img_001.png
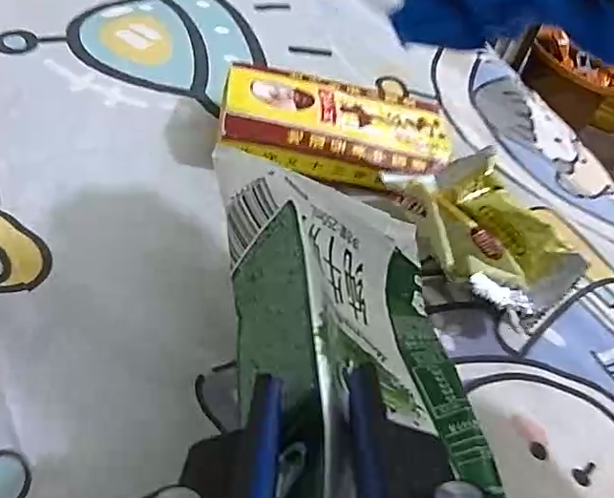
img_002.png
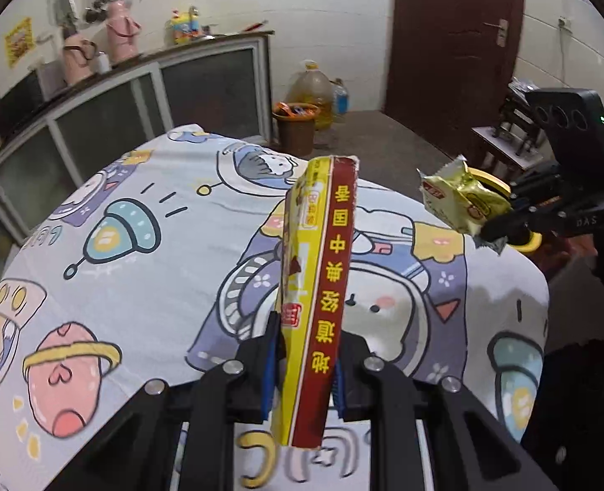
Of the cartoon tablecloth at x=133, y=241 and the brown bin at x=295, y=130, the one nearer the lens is the cartoon tablecloth.
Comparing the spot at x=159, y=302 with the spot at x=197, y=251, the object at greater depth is the spot at x=197, y=251.
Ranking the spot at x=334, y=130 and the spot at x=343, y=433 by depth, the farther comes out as the spot at x=334, y=130.
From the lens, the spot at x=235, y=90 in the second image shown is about 103.7cm away.
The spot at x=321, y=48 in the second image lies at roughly 145.1cm from the camera.
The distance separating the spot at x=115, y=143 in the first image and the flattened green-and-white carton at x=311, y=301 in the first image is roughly 18.5cm.
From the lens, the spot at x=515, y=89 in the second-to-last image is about 42.3cm away.
